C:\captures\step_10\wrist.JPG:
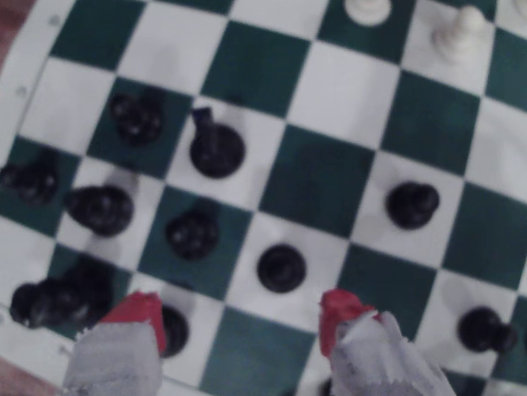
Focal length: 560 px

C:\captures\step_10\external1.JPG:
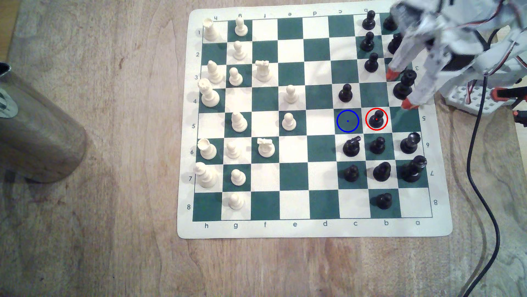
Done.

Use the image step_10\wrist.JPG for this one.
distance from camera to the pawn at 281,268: 18.0 centimetres.
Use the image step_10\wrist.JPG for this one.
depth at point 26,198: 20.5 centimetres.
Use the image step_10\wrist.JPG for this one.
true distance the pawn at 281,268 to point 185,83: 8.5 centimetres.
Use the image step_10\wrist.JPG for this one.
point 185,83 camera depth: 21.4 centimetres.
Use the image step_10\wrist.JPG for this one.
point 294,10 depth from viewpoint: 21.5 centimetres.
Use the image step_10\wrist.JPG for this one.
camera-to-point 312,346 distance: 20.2 centimetres.
